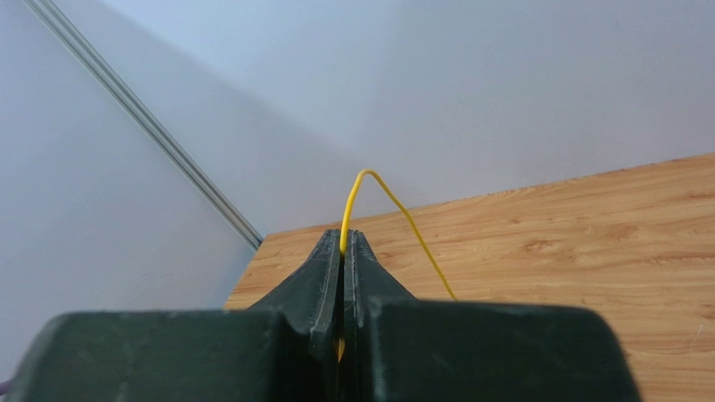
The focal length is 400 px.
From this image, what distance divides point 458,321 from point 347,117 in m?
0.77

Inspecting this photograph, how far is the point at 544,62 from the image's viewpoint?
600 millimetres

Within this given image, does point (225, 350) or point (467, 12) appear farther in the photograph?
point (467, 12)

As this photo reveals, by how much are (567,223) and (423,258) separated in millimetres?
253

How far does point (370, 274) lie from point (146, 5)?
34.28 inches

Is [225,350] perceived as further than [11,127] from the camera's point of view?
No

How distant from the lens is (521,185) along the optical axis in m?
0.77

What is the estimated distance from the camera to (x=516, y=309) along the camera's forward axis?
34 mm

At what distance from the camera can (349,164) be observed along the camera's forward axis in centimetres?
86.9

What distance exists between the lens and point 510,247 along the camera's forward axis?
26.60 inches

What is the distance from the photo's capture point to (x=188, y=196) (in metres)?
1.03

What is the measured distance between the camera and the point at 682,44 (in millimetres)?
533

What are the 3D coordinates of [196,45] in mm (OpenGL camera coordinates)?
(-326, 313, -777)

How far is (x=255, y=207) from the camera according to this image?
1091mm

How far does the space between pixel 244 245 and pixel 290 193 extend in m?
0.27

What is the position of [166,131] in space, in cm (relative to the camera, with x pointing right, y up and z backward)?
(-48.9, 17.7, -98.3)

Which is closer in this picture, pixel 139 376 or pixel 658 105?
pixel 139 376

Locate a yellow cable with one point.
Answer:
(350,203)
